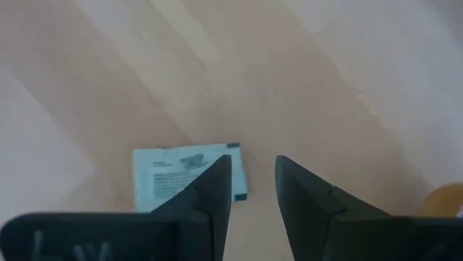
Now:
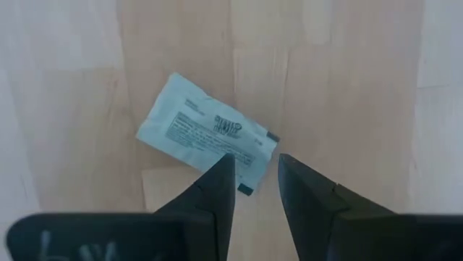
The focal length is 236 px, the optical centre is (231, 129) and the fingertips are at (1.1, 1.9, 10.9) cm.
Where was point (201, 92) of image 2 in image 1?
[160, 150]
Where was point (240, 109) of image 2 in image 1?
[194, 142]
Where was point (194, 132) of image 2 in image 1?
[171, 182]
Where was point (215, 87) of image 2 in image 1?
[166, 139]
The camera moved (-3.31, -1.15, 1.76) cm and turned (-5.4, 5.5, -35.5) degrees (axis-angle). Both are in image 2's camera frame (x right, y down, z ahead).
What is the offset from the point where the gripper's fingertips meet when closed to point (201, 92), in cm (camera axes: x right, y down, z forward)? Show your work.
In image 1: (160, 150)
Lens distortion: small
Without the rotation = (160, 150) rotated by (5.4, -5.5, 35.5) degrees = (143, 76)
Disparity in x = 143 − 201 = -58 px
Pixels from centre = 143 − 231 = -88 px
Depth = (focal length × move right − pixels from centre × move ahead) ÷ disparity = (236 × (-3.31) − (-88) × 1.76) ÷ (-58) = (-781.16 − (-154.88)) ÷ (-58) = -626.28 ÷ (-58) = 10.8 cm
Right of the camera = (x − centre x) × depth ÷ focal length = (201 − 231) × 10.8 ÷ 236 = -1.4 cm
Down from the camera = (y − centre y) × depth ÷ focal length = (92 − 129) × 10.8 ÷ 236 = -1.7 cm
From the fingertips = (right, down, depth) − fingertips = (-1.4, -1.7, 10.8) − (1.1, 1.9, 10.9) = (-2.5, -3.6, -0.1) cm
Would closing now pinch that exact spot? no
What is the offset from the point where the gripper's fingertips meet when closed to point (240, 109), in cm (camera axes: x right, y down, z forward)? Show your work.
In image 1: (194, 142)
Lens distortion: small
Without the rotation = (194, 142) rotated by (5.4, -5.5, 35.5) degrees = (178, 90)
Disparity in x = 178 − 240 = -62 px
Pixels from centre = 178 − 231 = -53 px
Depth = (focal length × move right − pixels from centre × move ahead) ÷ disparity = (236 × (-3.31) − (-53) × 1.76) ÷ (-62) = (-781.16 − (-93.28)) ÷ (-62) = -687.88 ÷ (-62) = 11.1 cm
Right of the camera = (x − centre x) × depth ÷ focal length = (240 − 231) × 11.1 ÷ 236 = 0.4 cm
Down from the camera = (y − centre y) × depth ÷ focal length = (109 − 129) × 11.1 ÷ 236 = -0.9 cm
From the fingertips = (right, down, depth) − fingertips = (0.4, -0.9, 11.1) − (1.1, 1.9, 10.9) = (-0.7, -2.8, 0.2) cm
Would closing now pinch that exact spot? no
